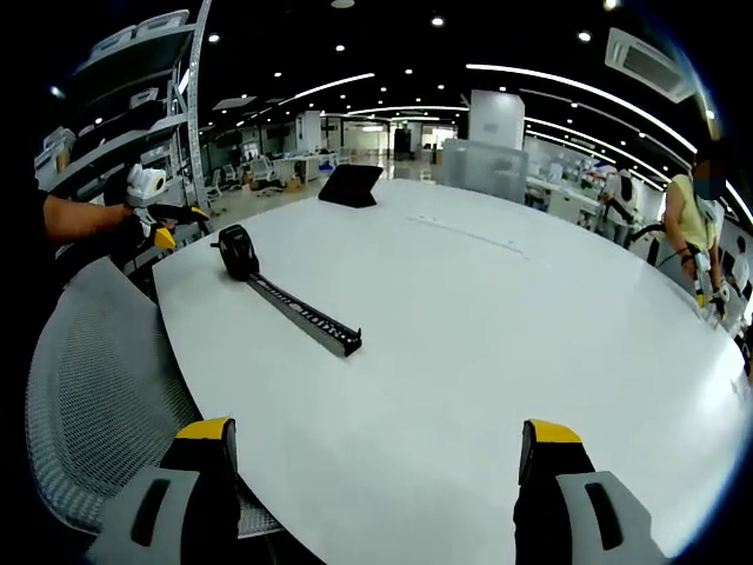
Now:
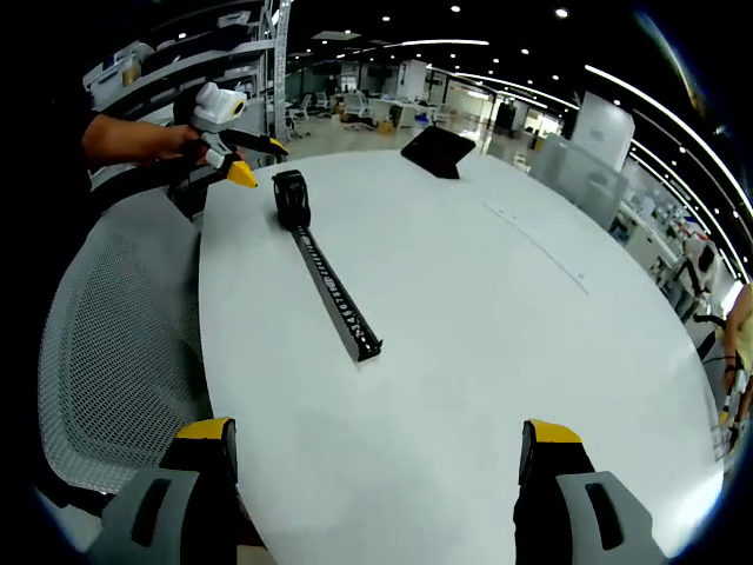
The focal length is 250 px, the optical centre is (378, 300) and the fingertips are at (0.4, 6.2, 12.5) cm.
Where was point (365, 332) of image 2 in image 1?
[342, 331]
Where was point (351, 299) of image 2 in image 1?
[320, 312]
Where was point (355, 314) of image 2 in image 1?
[328, 321]
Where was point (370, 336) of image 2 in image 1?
[347, 332]
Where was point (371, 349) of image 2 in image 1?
[353, 342]
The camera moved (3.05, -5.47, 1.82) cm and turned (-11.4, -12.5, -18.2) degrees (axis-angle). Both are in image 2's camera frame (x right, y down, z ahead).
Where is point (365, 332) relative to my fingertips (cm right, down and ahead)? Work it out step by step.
In image 1: (342, 331)
Lens distortion: small
Without the rotation = (342, 331) rotated by (11.4, 12.5, 18.2) degrees = (396, 278)
Parallax in y = 278 − 332 = -54 px
Pixels from centre = 278 − 300 = -22 px
Depth = (focal length × move down − pixels from centre × move ahead) / parallax = (250 × (-5.47) − (-22) × 1.82) / (-54) = (-1367.5 − (-40.04)) / (-54) = -1327.46 / (-54) = 24.6 cm
Right of the camera = (x − centre x) × depth / focal length = (365 − 378) × 24.6 / 250 = -1.3 cm
Down from the camera = (y − centre y) × depth / focal length = (332 − 300) × 24.6 / 250 = 3.1 cm
From the fingertips = (right, down, depth) − fingertips = (-1.3, 3.1, 24.6) − (0.4, 6.2, 12.5) = (-1.7, -3.1, 12.1) cm
Would closing now pinch that exact spot? no
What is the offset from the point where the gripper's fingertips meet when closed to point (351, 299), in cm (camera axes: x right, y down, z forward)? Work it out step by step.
In image 1: (320, 312)
Lens distortion: small
Without the rotation = (320, 312) rotated by (11.4, 12.5, 18.2) degrees = (381, 253)
Parallax in y = 253 − 299 = -46 px
Pixels from centre = 253 − 300 = -47 px
Depth = (focal length × move down − pixels from centre × move ahead) / parallax = (250 × (-5.47) − (-47) × 1.82) / (-46) = (-1367.5 − (-85.54)) / (-46) = -1281.96 / (-46) = 27.9 cm
Right of the camera = (x − centre x) × depth / focal length = (351 − 378) × 27.9 / 250 = -3.0 cm
Down from the camera = (y − centre y) × depth / focal length = (299 − 300) × 27.9 / 250 = -0.1 cm
From the fingertips = (right, down, depth) − fingertips = (-3.0, -0.1, 27.9) − (0.4, 6.2, 12.5) = (-3.4, -6.3, 15.4) cm
Would closing now pinch that exact spot? no
